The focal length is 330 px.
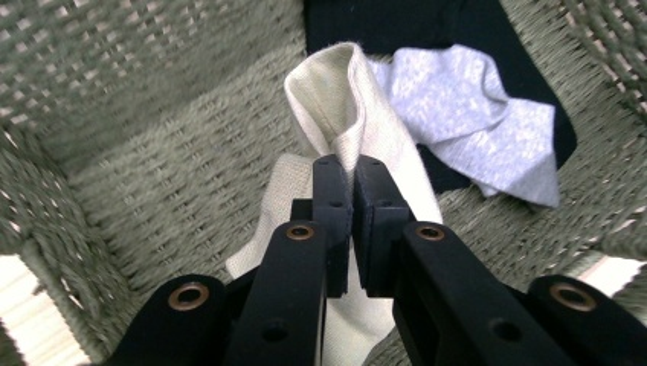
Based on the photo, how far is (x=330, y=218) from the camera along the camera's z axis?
0.279 feet

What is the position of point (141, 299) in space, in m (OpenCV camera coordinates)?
(-0.116, 0.074, 0.209)

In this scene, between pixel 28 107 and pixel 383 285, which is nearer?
pixel 383 285

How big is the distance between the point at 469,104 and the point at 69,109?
0.262 m

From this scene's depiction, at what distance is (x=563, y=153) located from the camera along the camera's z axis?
24.1 centimetres

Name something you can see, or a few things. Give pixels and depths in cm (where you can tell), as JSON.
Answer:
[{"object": "cream cloth", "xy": [336, 98]}, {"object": "basket floor", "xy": [176, 189], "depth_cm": 22.1}, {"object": "black cloth", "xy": [426, 23], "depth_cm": 23.9}, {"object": "grey cloth", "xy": [472, 107], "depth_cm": 21.4}]

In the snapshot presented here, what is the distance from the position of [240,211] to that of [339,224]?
0.151m

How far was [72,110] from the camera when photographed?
0.218 meters

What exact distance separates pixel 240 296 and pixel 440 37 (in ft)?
0.772

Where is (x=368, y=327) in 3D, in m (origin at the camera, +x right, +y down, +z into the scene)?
(0.014, 0.045, 0.104)

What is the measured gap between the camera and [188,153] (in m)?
0.225

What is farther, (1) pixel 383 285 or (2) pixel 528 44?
(2) pixel 528 44

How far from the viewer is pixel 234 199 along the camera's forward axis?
8.84 inches

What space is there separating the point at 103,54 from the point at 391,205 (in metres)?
0.206

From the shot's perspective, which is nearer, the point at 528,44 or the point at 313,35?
the point at 313,35

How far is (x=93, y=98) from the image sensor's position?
0.728ft

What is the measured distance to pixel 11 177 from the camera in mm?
172

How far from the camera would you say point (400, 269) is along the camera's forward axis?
0.080 meters
